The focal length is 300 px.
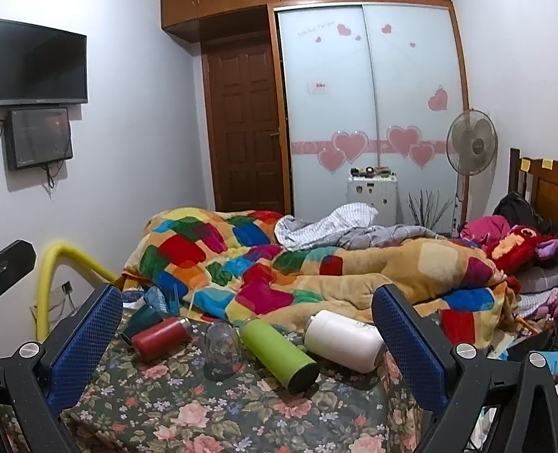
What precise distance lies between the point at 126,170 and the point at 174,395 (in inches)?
72.12

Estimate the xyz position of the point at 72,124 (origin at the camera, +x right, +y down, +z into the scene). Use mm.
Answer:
(-1173, -572, 1335)

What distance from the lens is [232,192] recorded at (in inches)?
126.10

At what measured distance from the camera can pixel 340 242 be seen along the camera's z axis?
41.94 inches

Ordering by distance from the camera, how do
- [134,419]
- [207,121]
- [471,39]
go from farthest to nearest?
[207,121] → [471,39] → [134,419]

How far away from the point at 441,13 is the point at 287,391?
2.688m

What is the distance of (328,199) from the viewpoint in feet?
7.866

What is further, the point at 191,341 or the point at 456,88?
the point at 456,88

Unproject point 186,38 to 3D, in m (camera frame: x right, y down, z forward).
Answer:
(-0.911, -1.925, 2.511)

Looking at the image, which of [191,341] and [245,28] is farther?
[245,28]

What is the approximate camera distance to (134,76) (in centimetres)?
186.9

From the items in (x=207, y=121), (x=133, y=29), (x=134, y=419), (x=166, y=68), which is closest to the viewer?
(x=134, y=419)

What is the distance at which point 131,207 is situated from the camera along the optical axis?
195.4 cm

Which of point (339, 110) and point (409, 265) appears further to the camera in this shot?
point (339, 110)

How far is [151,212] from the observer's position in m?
2.215

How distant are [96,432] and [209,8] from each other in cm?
279.7

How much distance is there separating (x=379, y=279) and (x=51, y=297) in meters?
1.553

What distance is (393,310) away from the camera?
0.346ft

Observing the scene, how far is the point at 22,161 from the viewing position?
3.171 feet

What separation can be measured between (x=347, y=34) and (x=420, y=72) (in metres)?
0.645

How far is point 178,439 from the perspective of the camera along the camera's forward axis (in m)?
0.353

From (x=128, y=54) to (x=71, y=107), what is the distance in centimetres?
75.0

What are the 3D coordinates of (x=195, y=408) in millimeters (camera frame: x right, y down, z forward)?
(-128, 306, 415)
